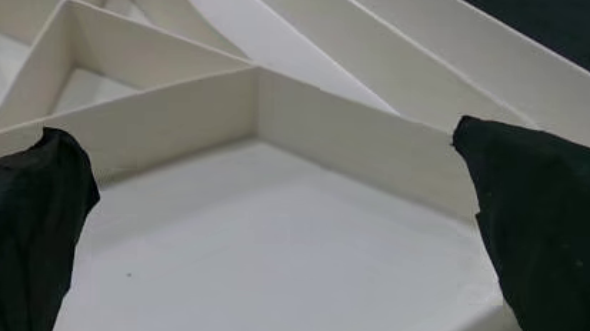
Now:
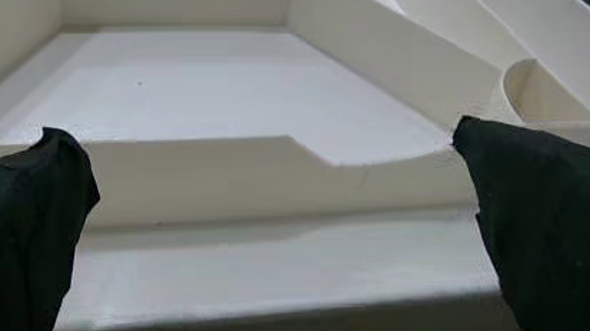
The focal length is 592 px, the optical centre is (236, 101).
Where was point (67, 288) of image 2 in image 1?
on the gripper
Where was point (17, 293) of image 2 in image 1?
on the gripper
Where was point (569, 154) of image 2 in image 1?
on the gripper
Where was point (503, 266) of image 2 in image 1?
on the gripper
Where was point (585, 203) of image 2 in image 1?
on the gripper
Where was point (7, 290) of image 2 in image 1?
on the gripper
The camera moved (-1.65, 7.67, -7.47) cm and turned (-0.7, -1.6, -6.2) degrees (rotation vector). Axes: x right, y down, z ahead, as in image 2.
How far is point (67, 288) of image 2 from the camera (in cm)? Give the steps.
Same point in image 1: it moves with the camera, so can't triangulate
Depth by eye ≈ 8.9 cm
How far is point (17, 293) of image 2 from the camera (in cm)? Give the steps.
Same point in image 1: it moves with the camera, so can't triangulate
Depth by eye ≈ 7.1 cm
